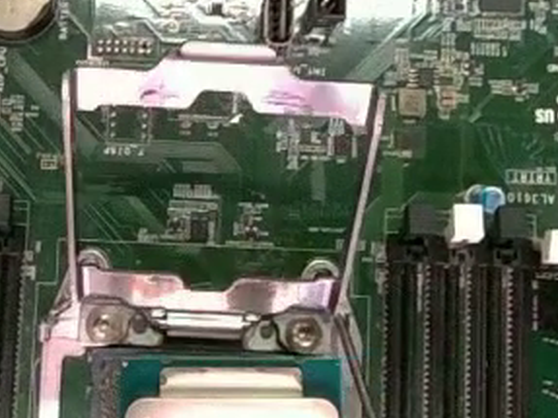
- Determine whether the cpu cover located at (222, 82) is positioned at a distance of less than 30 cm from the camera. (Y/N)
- Y
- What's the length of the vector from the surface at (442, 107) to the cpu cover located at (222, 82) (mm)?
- Around 74 mm
